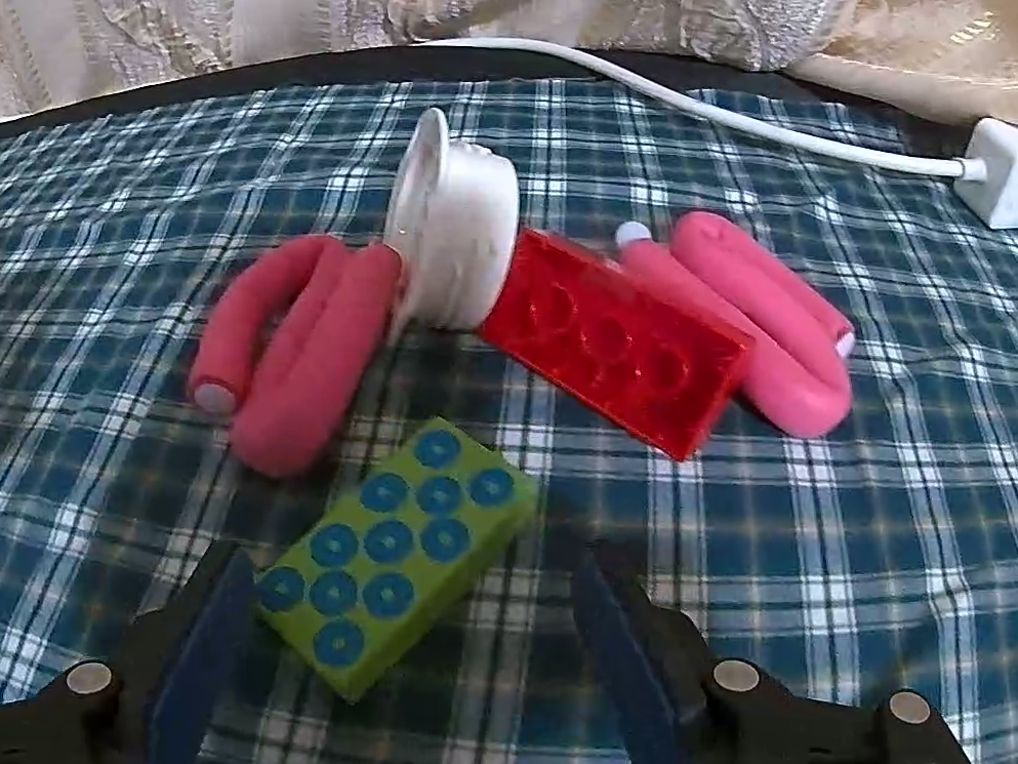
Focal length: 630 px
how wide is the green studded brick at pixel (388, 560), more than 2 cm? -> Yes.
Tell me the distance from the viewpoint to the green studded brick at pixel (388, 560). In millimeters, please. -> 124
